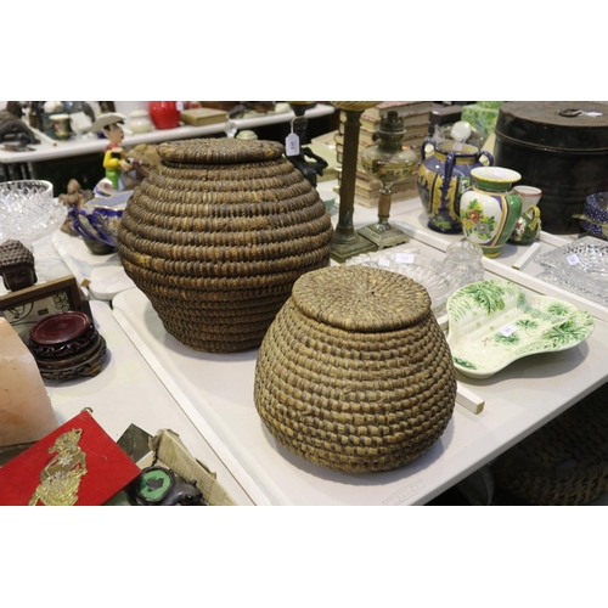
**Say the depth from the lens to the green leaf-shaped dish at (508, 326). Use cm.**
Depth: 154.8 centimeters.

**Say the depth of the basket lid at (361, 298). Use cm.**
Depth: 124.2 centimeters.

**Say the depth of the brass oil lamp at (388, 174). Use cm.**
Depth: 183.9 centimeters.

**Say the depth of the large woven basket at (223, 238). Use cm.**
Depth: 132.6 centimeters.

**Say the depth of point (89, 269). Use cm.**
Depth: 176.1 centimeters.

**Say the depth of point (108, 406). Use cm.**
Depth: 137.2 centimeters.

